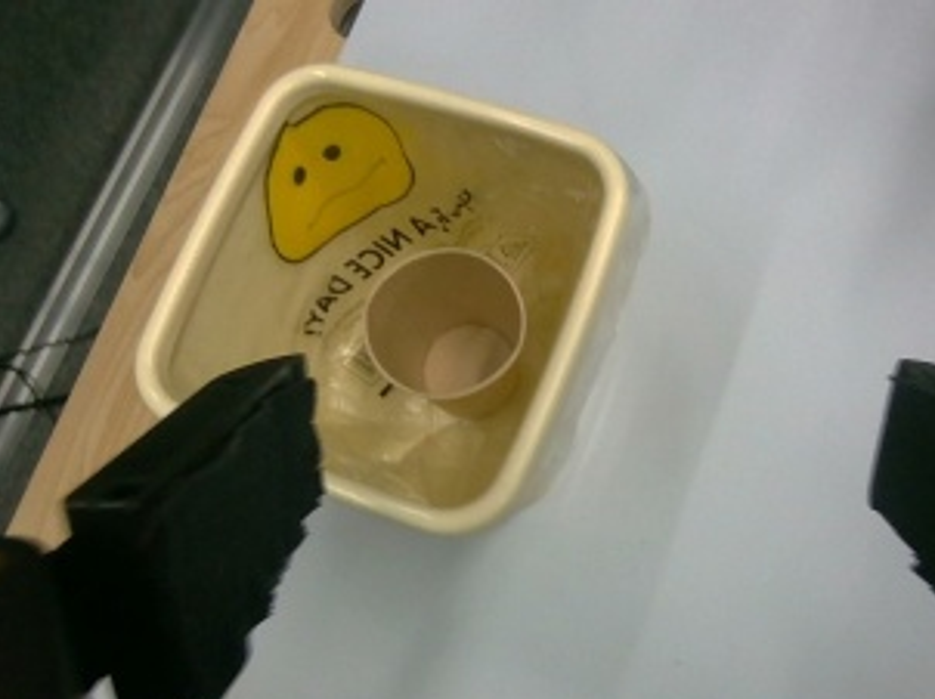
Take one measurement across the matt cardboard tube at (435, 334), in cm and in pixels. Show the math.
True size ≈ 7.9 cm
Edge pixels: (392, 378), (499, 271)
Size in the image = √((499 - 392)² + (378 - 271)²) = 151 px
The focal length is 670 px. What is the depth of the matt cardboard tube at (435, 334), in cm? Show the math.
Depth = focal length × true size / size in the image = 670 × 7.9 / 151 = 35.1 cm
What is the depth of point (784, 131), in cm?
39.3
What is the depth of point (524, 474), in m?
0.23
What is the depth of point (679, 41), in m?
0.41
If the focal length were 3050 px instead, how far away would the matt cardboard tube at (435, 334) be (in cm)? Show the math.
Depth = focal length × true size / size in the image = 3050 × 7.9 / 151 = 159.6 cm
